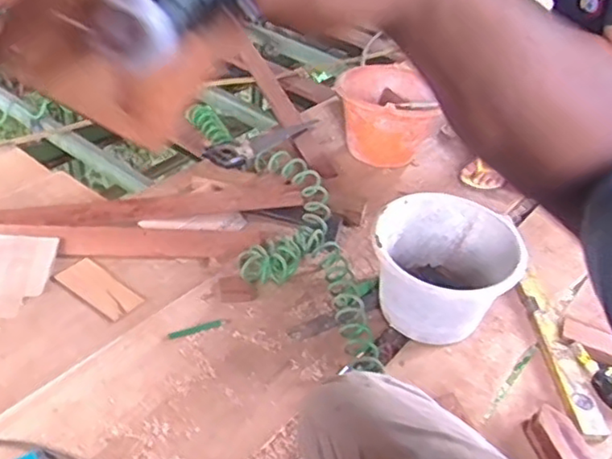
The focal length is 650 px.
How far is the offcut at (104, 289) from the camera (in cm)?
129.8
